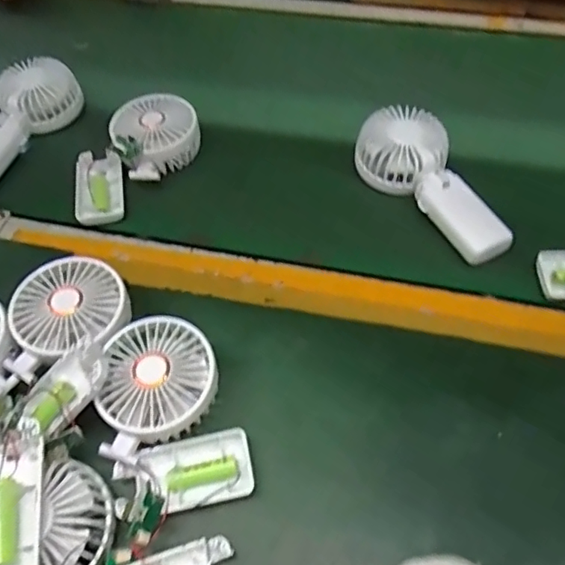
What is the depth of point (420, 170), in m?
0.492
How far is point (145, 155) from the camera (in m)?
0.536
